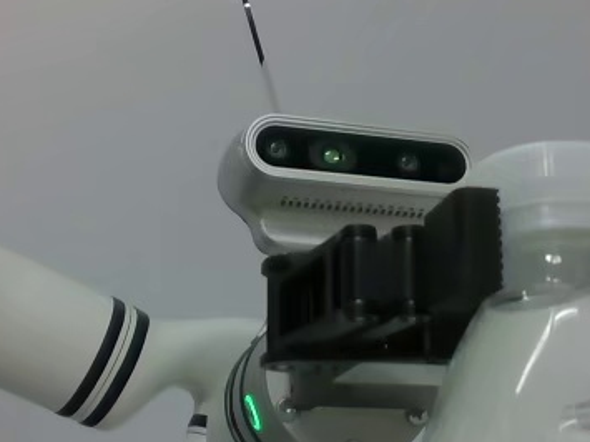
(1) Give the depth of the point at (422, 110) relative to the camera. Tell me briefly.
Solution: 0.786m from the camera.
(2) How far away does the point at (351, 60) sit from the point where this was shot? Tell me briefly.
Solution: Estimated at 0.782m.
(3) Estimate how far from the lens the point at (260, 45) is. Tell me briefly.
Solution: Close to 0.779m.
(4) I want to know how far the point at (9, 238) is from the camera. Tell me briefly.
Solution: Roughly 0.754m from the viewpoint.
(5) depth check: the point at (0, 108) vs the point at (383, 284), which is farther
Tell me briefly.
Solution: My answer is the point at (0, 108).
